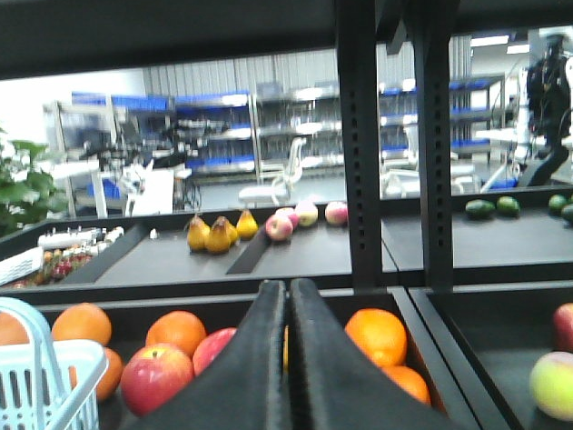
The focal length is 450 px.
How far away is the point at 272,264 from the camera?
1180mm

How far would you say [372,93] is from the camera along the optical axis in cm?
73.4

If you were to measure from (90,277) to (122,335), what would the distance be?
0.382m

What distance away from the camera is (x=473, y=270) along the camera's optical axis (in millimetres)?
851

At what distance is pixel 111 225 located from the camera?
5.255 ft

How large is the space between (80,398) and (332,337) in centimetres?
40.7

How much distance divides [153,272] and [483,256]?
32.55 inches

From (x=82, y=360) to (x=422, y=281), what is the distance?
0.605 m

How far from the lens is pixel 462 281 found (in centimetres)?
85.5

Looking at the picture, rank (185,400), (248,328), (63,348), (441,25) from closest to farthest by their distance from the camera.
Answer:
(185,400), (248,328), (63,348), (441,25)

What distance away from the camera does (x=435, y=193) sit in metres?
0.756

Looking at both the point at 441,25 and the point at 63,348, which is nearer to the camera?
the point at 63,348

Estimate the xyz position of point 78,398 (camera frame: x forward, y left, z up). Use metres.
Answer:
(0.413, 0.185, -0.163)

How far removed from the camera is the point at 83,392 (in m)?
0.422

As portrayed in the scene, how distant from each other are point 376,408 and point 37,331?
390 millimetres

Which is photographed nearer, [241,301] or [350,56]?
[350,56]

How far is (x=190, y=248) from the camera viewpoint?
1.386 m

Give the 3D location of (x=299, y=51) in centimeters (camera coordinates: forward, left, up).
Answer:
(103.3, -3.0, 37.6)

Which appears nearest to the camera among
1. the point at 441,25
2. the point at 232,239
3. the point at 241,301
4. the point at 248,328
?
the point at 248,328

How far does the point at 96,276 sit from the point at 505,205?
122.1cm

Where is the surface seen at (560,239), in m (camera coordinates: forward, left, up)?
(1.185, -0.709, -0.063)

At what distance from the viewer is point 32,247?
1.538 metres

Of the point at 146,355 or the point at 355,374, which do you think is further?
the point at 146,355
